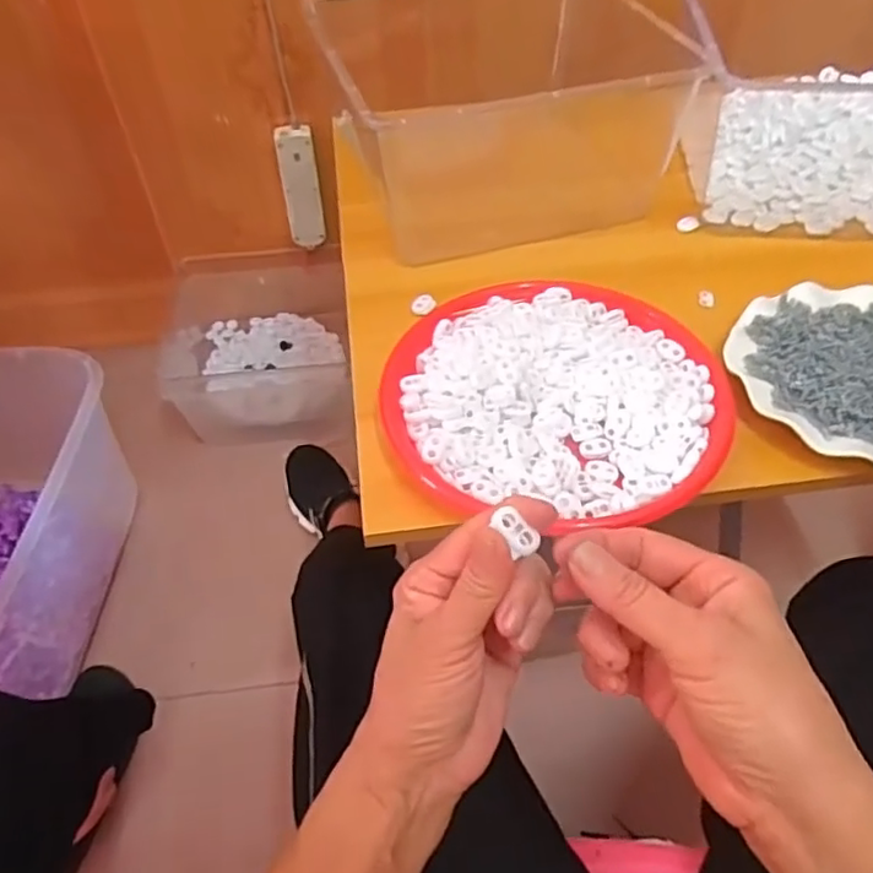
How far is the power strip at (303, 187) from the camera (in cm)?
111.8
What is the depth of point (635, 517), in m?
0.51
